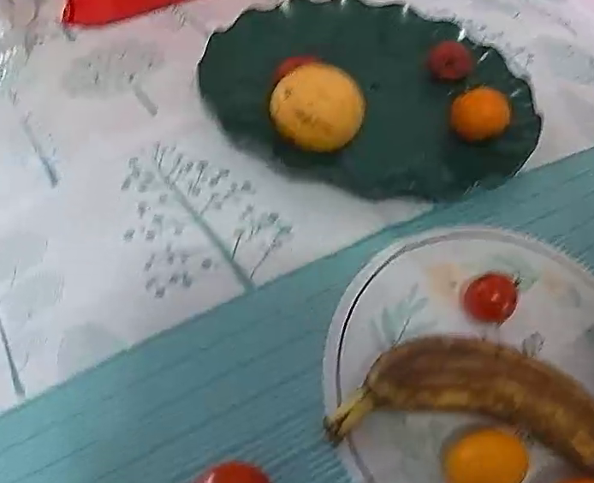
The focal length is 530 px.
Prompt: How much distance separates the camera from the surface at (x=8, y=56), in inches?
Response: around 15.4 inches

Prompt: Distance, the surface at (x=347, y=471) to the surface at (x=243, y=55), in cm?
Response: around 29.6 centimeters

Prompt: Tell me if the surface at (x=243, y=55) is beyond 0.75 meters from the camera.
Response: no

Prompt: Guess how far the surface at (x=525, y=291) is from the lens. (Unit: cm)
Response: around 28.1 centimeters

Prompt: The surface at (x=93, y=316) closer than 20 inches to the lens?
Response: yes

